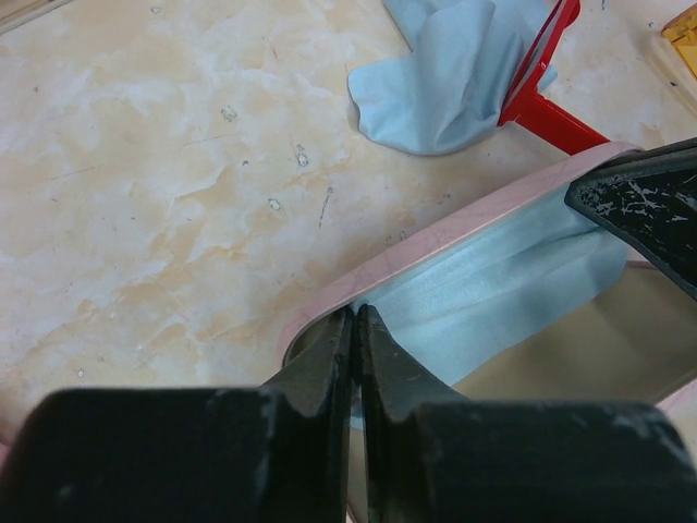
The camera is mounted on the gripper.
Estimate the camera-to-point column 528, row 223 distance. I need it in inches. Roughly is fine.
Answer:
6
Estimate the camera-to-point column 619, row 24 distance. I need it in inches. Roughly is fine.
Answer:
9
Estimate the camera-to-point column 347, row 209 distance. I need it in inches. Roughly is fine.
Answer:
7
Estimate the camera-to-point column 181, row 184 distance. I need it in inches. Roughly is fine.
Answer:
7
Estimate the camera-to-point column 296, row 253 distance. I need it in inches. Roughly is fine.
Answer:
7
